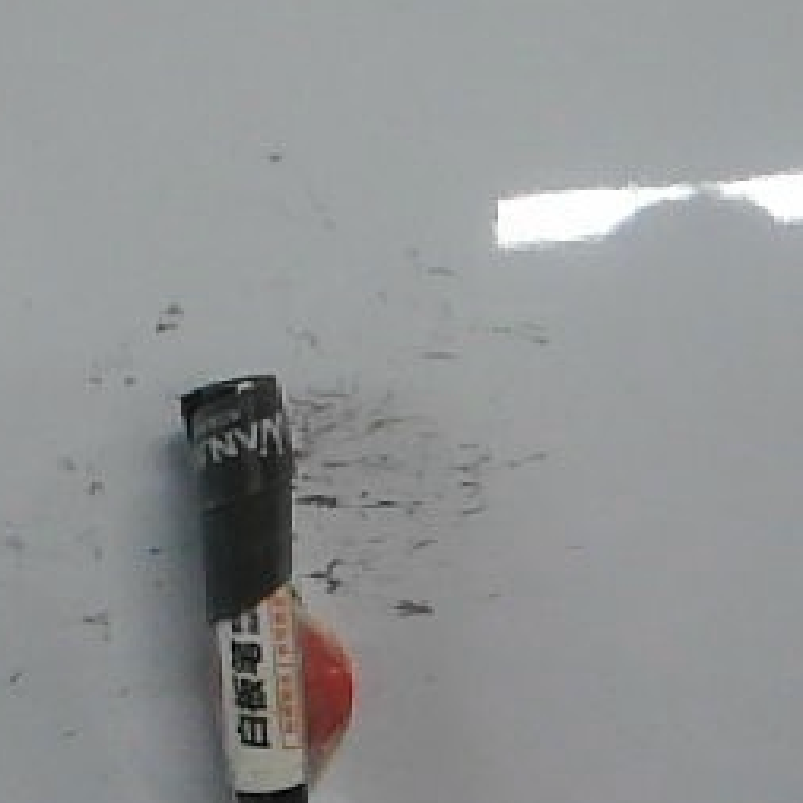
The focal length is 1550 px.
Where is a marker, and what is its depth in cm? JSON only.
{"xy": [239, 426], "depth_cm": 31.1}
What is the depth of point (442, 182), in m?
0.336
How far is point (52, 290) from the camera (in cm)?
33.9
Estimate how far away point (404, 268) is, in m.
0.337
